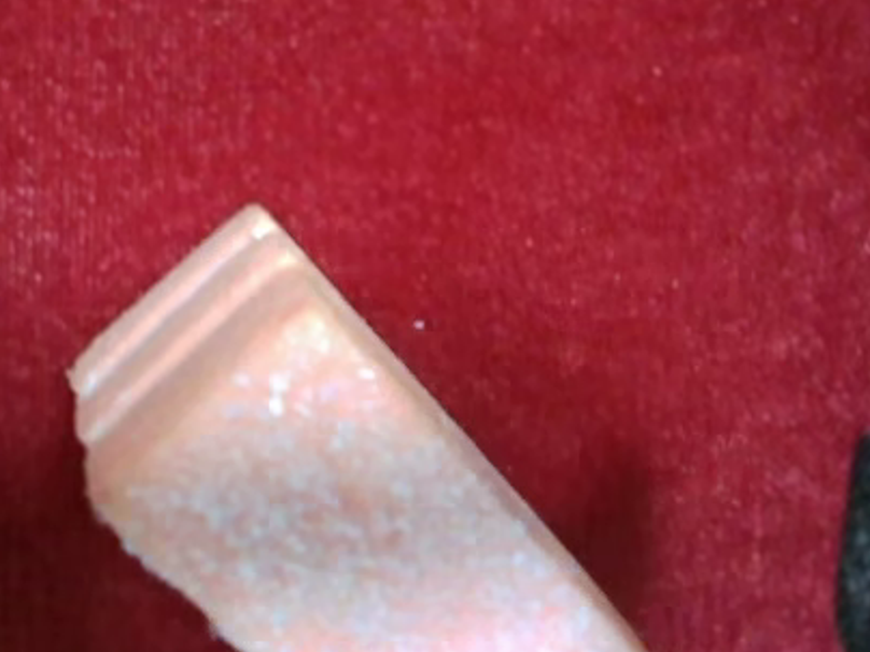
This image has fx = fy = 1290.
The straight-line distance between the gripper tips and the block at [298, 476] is 1.2 cm.
